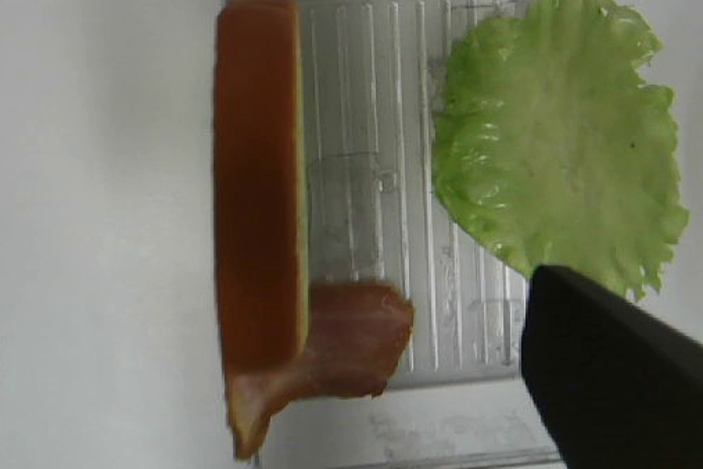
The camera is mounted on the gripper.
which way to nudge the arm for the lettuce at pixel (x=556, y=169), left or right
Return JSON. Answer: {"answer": "right"}
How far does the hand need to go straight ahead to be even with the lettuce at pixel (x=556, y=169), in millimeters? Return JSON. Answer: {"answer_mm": 139}
